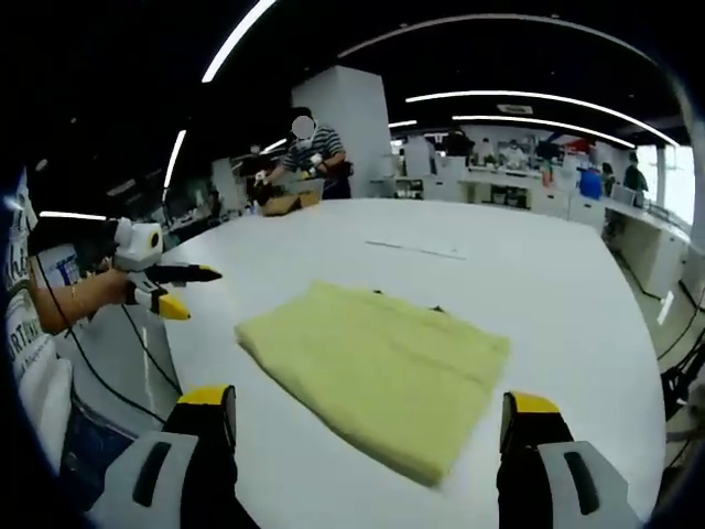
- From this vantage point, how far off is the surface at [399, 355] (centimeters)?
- 27.2 centimeters
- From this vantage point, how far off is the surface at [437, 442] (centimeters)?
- 17.0 centimeters
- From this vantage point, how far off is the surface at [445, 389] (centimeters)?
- 21.9 centimeters
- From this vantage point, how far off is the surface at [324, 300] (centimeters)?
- 40.4 centimeters
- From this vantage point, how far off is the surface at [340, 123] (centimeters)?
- 265.4 centimeters
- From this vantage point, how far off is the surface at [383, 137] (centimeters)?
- 318.2 centimeters
